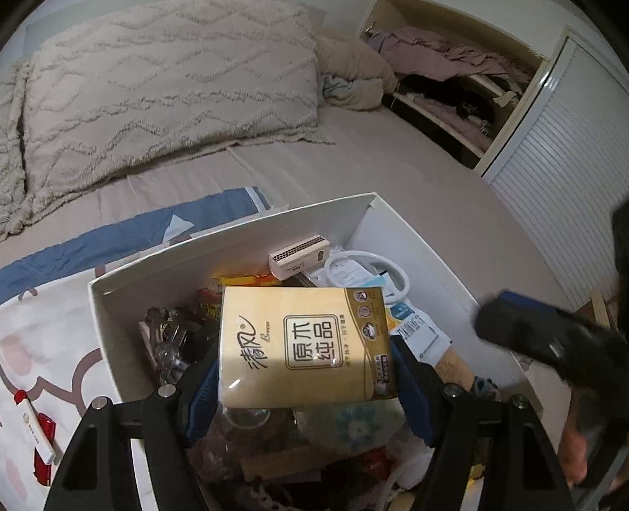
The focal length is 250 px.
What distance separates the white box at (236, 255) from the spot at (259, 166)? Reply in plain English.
Just about 29.4 cm.
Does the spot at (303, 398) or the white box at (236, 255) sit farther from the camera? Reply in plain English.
That's the white box at (236, 255).
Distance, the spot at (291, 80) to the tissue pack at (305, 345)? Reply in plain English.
Close to 57.0 cm.
